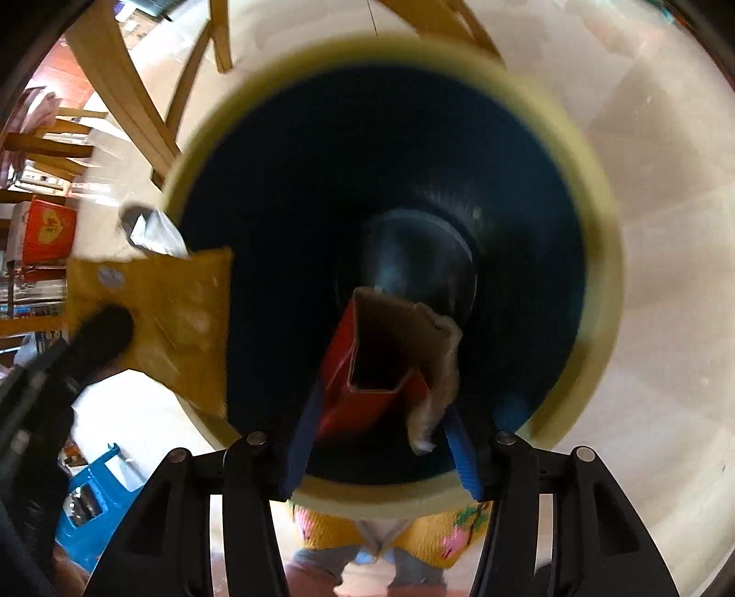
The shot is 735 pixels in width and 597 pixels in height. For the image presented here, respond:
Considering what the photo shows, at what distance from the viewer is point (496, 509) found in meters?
0.051

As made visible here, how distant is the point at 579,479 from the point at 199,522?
10.5 cm

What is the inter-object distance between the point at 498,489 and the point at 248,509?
62mm

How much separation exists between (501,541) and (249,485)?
59 mm

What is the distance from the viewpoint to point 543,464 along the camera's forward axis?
0.065m

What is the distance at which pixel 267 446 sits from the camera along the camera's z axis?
0.231 ft

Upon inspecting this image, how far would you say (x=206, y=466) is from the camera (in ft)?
0.209

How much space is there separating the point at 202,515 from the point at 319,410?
0.206ft

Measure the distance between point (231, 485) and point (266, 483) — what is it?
10 millimetres

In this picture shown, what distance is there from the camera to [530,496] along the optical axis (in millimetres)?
50

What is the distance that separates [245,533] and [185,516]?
2.2 centimetres

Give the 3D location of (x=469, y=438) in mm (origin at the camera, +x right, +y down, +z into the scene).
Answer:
(28, 39, 79)

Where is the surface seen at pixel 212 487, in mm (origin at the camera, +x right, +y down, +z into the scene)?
(-49, 52, 61)

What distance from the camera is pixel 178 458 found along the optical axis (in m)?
0.061

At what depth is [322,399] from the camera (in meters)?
0.107

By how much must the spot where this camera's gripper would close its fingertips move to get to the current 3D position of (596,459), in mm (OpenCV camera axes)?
(64, 7, -72)

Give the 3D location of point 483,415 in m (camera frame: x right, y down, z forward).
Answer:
(0.036, 0.035, 0.088)

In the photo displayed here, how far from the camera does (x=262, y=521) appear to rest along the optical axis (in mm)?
45

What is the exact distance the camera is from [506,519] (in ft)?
0.150
